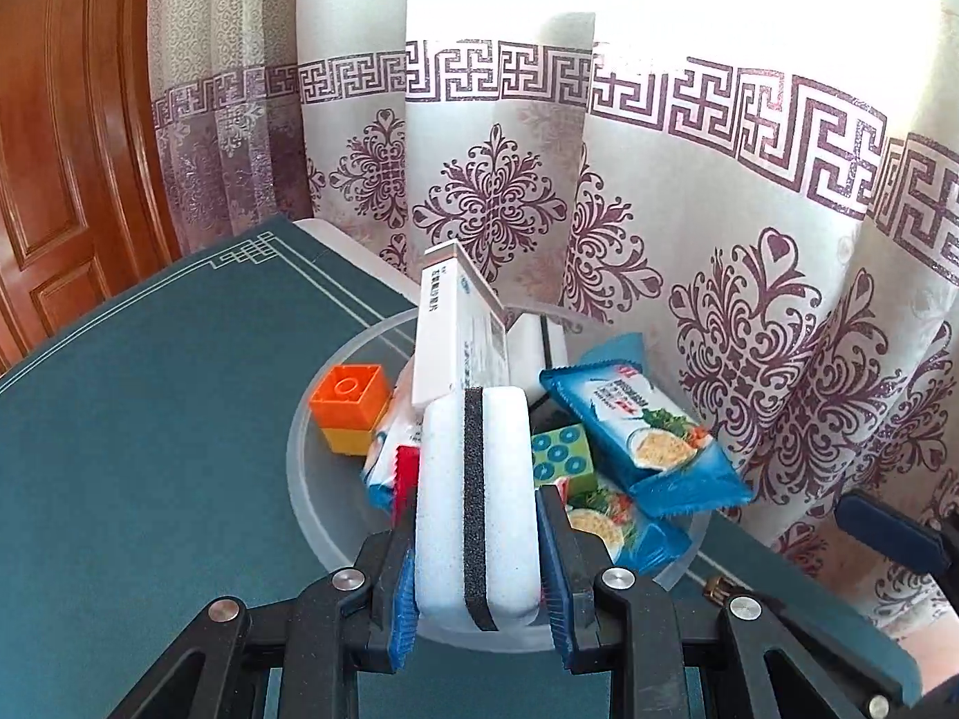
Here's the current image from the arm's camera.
[request] From the camera's view, a person staring at the green brick at pixel (562, 451) hears 'look at the orange block at pixel (351, 398)'. Which way do they turn, right or left?
[reply] left
[request] Would a block dropped immediately to the image-left of the orange block at pixel (351, 398) crowd the space between the orange block at pixel (351, 398) and the green brick at pixel (562, 451)?
[reply] no
